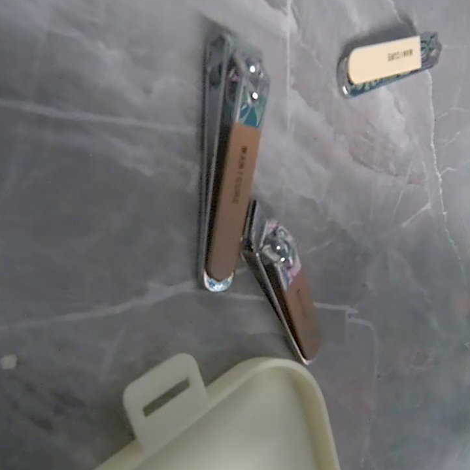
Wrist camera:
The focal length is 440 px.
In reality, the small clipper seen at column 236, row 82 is 1.3 cm wide.
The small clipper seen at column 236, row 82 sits 10.7 cm from the camera.
